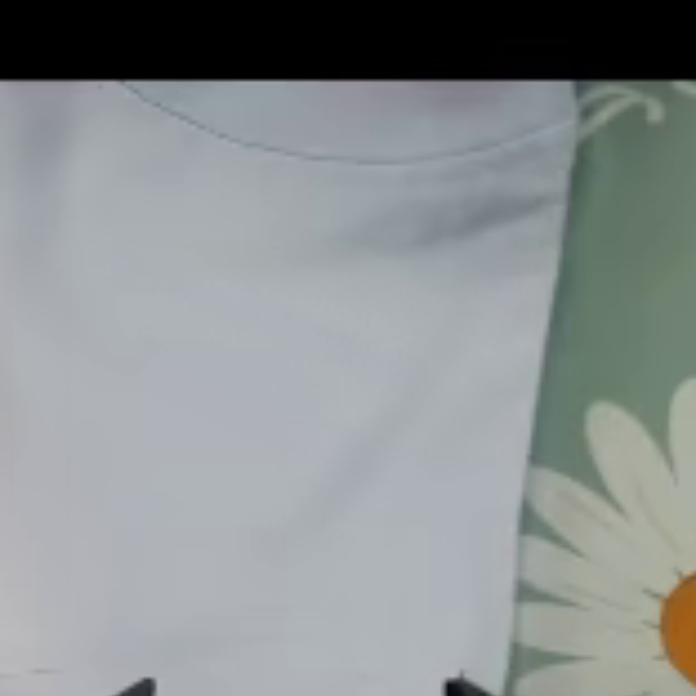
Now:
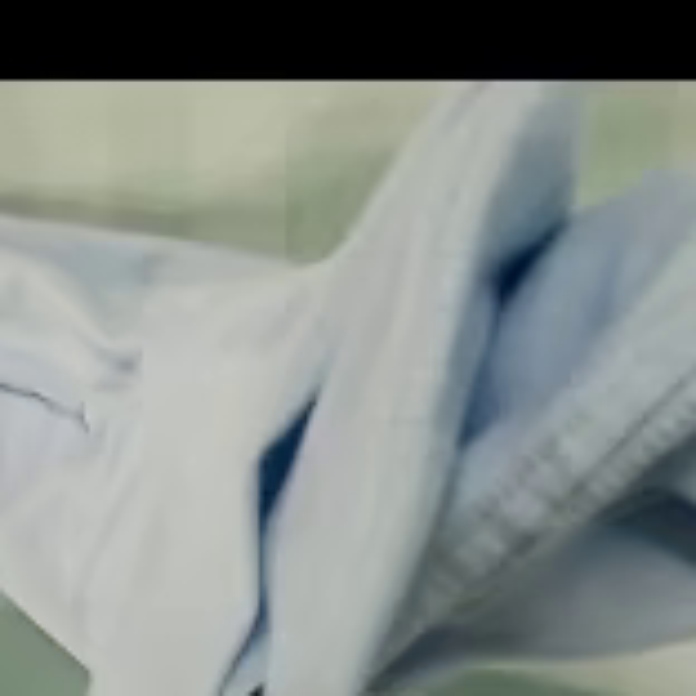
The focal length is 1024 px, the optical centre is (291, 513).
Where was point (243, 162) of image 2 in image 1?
out of view
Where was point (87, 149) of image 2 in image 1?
out of view
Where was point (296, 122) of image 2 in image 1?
out of view
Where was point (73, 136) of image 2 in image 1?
out of view
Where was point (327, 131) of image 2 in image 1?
out of view
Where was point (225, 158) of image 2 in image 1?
out of view
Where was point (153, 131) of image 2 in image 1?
out of view
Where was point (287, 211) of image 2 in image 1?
out of view
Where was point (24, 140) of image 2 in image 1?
out of view
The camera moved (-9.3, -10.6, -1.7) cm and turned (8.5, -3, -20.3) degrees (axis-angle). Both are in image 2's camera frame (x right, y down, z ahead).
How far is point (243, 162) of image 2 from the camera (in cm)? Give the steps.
Match in image 1: out of view, so can't triangulate
Depth ≈ 32.2 cm
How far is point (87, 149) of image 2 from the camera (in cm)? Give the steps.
Match in image 1: out of view, so can't triangulate
Depth ≈ 36.3 cm
